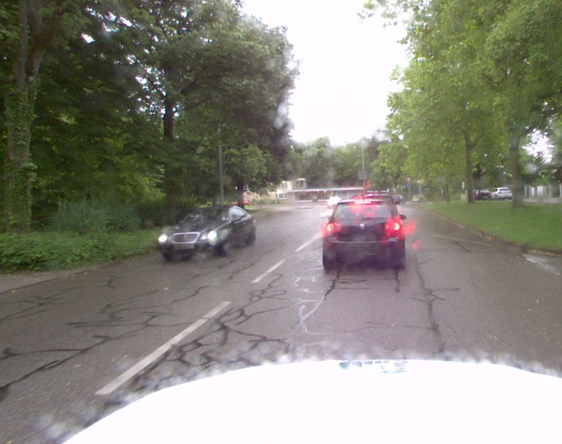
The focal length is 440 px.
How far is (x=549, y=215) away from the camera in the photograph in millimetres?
17412

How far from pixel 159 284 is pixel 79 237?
5751 mm

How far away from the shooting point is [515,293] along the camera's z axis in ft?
19.9

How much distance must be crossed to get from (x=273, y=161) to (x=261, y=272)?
42.5 metres

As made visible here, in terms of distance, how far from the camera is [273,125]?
788 inches

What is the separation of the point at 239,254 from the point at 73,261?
404cm

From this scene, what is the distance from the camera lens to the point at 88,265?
12.6 meters

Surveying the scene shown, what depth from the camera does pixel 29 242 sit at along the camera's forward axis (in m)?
12.2

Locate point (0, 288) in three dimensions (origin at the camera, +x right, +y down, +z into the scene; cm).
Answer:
(-525, 121, 989)

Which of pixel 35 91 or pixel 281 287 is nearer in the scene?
pixel 281 287

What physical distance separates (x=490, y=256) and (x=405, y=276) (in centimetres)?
337

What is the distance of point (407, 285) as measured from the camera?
24.1 ft

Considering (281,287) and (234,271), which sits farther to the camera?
(234,271)

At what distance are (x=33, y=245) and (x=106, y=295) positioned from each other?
519 cm

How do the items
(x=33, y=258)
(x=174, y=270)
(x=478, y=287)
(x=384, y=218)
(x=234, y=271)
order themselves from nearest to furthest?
1. (x=478, y=287)
2. (x=384, y=218)
3. (x=234, y=271)
4. (x=174, y=270)
5. (x=33, y=258)

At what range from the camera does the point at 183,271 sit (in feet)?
33.6

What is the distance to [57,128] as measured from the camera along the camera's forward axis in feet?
68.3

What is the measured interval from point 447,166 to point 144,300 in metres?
41.7

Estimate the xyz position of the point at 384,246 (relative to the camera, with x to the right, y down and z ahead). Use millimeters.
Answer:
(2062, 483, 8483)

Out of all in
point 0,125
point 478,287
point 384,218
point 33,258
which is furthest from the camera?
point 0,125

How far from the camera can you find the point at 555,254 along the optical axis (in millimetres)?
10088

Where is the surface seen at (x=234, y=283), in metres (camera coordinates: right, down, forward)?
(-0.73, 1.05, 8.21)
